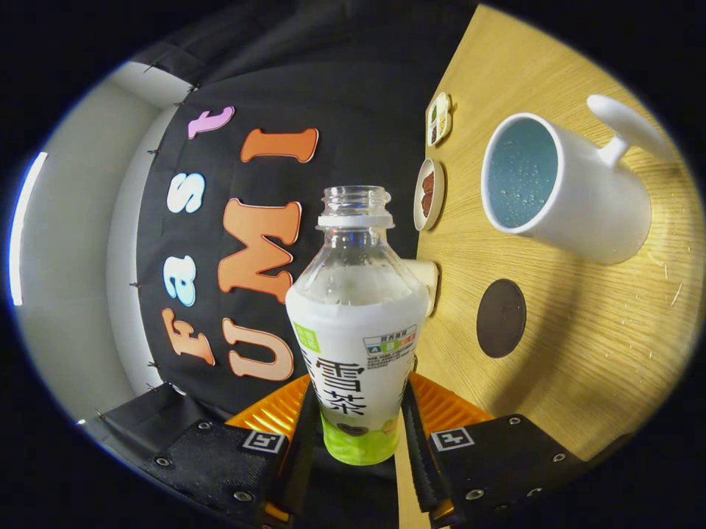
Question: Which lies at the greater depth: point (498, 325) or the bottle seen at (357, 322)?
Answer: point (498, 325)

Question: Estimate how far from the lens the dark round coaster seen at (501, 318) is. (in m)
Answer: 0.204 meters

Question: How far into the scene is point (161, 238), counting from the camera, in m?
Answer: 0.798 meters

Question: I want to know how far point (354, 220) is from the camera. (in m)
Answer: 0.085 meters

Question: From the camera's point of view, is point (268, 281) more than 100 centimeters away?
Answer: nope

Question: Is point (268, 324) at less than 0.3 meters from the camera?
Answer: nope

